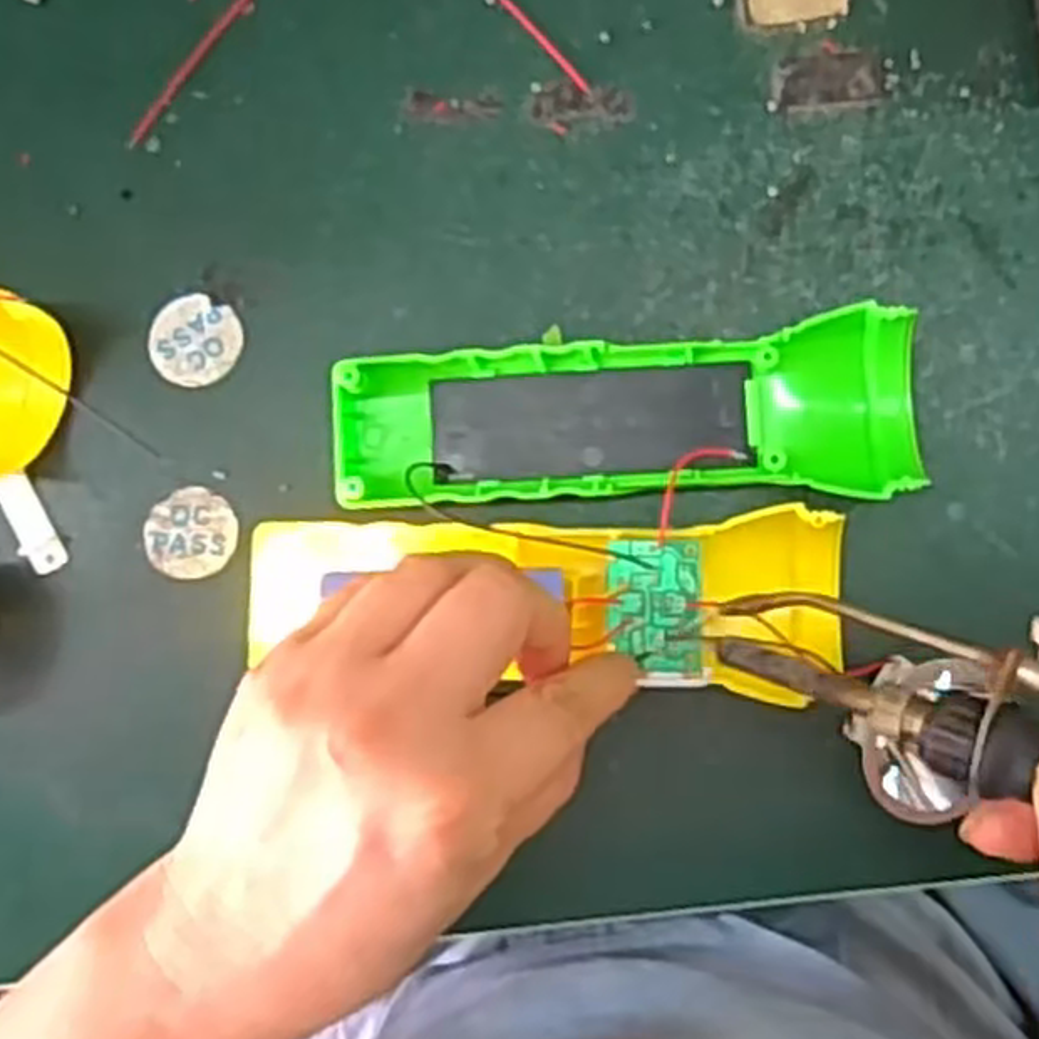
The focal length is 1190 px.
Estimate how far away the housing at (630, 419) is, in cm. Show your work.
Endpoints: (332, 442), (917, 401)
Physical size ≈ 16.6 cm
Size in pixels = √((917 − 332)² + (442 − 401)²) = 586 px
Distance = focal length × physical size ÷ size in pixels = 1190 × 16.6 ÷ 586 = 33.7 cm
